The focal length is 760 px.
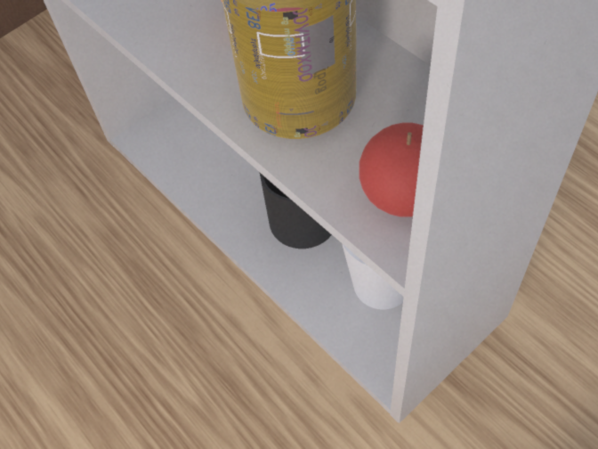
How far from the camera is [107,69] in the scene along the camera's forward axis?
84.0cm

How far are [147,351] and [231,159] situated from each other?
0.807 feet

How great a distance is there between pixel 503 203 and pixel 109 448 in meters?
0.456

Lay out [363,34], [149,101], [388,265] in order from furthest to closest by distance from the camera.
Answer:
[149,101], [363,34], [388,265]

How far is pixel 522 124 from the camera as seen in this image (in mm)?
424

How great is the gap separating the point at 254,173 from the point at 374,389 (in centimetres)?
28.7

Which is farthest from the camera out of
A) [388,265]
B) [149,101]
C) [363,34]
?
[149,101]

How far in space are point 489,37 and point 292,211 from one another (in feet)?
1.480

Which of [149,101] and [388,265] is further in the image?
[149,101]

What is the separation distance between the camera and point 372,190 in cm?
50.5

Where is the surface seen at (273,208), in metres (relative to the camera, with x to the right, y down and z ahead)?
(-0.026, -0.017, 0.770)

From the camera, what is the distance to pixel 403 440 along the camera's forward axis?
2.367 feet

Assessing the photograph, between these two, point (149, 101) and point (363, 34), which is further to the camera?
point (149, 101)

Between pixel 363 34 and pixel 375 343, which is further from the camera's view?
pixel 375 343

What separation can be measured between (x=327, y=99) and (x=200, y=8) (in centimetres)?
18.5

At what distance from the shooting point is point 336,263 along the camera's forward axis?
810 millimetres

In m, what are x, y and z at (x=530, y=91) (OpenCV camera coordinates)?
(0.119, -0.069, 0.399)

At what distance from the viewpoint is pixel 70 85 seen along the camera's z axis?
38.77 inches

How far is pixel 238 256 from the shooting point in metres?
0.822

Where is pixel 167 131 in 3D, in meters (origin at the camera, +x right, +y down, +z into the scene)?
(-0.159, -0.112, 0.918)

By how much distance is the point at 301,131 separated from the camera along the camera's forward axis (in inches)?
22.11

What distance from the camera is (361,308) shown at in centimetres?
78.1

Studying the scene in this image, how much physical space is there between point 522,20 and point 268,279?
511 mm
